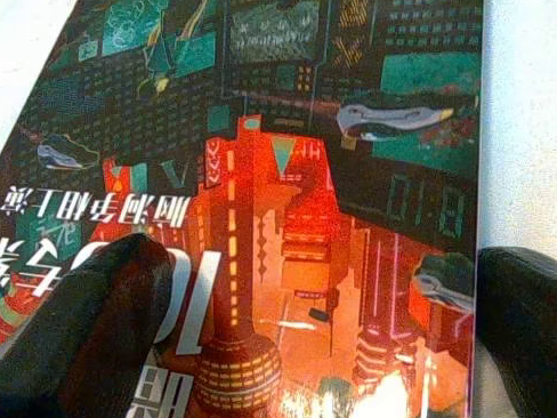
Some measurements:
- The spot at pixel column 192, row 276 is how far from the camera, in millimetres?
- About 106 mm from the camera.
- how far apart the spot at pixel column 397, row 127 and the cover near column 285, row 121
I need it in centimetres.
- The distance is about 2.8 cm.
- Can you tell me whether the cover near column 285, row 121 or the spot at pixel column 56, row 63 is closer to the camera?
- The cover near column 285, row 121 is closer to the camera.
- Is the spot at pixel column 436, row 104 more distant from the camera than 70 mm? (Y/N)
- Y
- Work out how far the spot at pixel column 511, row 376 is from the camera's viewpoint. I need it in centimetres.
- Roughly 8.3 cm.
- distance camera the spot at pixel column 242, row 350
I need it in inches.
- Somewhere near 3.7 in.
